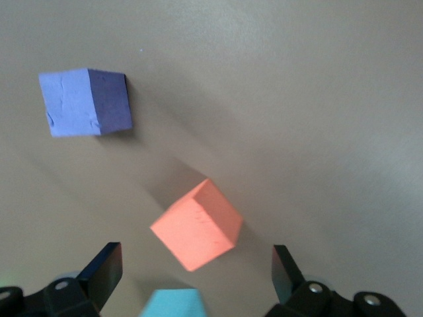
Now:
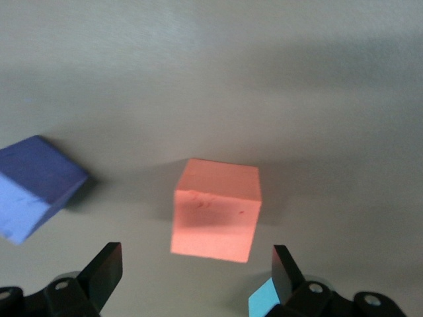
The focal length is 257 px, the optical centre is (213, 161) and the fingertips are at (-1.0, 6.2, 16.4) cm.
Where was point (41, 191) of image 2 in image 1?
[103, 119]
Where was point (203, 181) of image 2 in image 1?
[209, 204]
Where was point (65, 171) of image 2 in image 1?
[122, 113]
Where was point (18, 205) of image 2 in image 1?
[82, 115]
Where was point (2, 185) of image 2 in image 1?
[85, 96]
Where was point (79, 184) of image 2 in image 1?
[122, 129]
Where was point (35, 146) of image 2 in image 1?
[119, 82]
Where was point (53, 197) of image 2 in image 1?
[105, 129]
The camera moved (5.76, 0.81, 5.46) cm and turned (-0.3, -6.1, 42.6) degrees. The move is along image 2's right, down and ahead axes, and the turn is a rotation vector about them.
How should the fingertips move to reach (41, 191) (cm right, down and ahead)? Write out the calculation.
Match in image 1: (103, 119)
Lens distortion: small
With the camera's turn undone = (103, 119) rotated by (0.3, 6.1, -42.6) degrees = (132, 192)
Shift in x = 132 - 41 = 91 px
Pixels from centre = 132 - 213 = -81 px
Depth = (focal length * move right - pixels from centre * move ahead) / shift = (257 * 5.76 - (-81) * 5.46) / 91 = (1480.32 - (-442.26)) / 91 = 1922.58 / 91 = 21.1 cm
Right of the camera ~ -14.3 cm
Down from the camera ~ 2.5 cm
Offset = (right, down, depth) - fingertips = (-14.3, 2.5, 21.1) - (-1.0, 6.2, 16.4) = (-13.3, -3.7, 4.7) cm
Would closing now pinch that exact spot? no
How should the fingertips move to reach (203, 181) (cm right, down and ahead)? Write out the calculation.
Match in image 1: (209, 204)
Lens distortion: small
With the camera's turn undone = (209, 204) rotated by (0.3, 6.1, -42.6) degrees = (264, 185)
Shift in x = 264 - 203 = 61 px
Pixels from centre = 264 - 213 = 51 px
Depth = (focal length * move right - pixels from centre * move ahead) / shift = (257 * 5.76 - 51 * 5.46) / 61 = (1480.32 - 278.46) / 61 = 1201.86 / 61 = 19.7 cm
Right of the camera = (x - centre x) * depth / focal length = (203 - 213) * 19.7 / 257 = -0.8 cm
Down from the camera = (y - centre y) * depth / focal length = (181 - 161) * 19.7 / 257 = 1.5 cm
Offset = (right, down, depth) - fingertips = (-0.8, 1.5, 19.7) - (-1.0, 6.2, 16.4) = (0.2, -4.7, 3.3) cm
Would closing now pinch that exact spot? no
